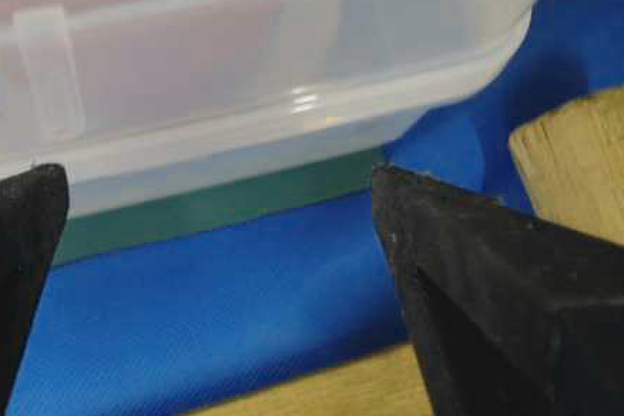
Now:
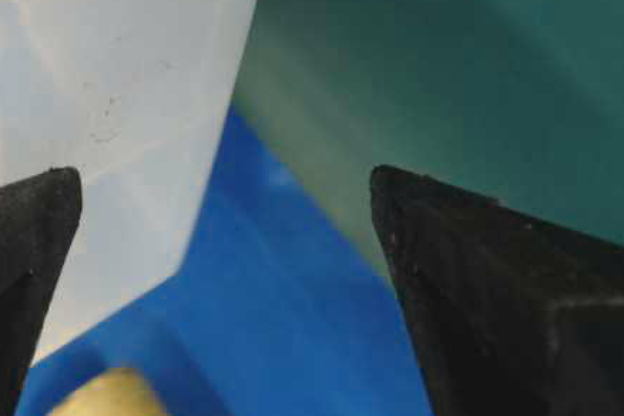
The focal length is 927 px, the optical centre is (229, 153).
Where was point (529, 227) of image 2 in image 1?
on the gripper
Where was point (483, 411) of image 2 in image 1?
on the gripper
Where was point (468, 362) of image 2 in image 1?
on the gripper
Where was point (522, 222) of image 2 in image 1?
on the gripper
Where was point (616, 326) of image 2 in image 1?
on the gripper
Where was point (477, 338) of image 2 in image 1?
on the gripper
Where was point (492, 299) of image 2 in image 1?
on the gripper
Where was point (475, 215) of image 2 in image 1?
on the gripper
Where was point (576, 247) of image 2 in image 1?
on the gripper
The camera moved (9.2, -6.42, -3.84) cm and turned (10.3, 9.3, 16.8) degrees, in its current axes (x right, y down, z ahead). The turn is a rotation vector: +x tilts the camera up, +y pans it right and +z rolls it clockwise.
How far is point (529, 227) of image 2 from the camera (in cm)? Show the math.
In image 1: it moves with the camera, so can't triangulate
Estimated depth ≈ 11.4 cm
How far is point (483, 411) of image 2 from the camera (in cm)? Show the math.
In image 1: it moves with the camera, so can't triangulate
Estimated depth ≈ 11.8 cm
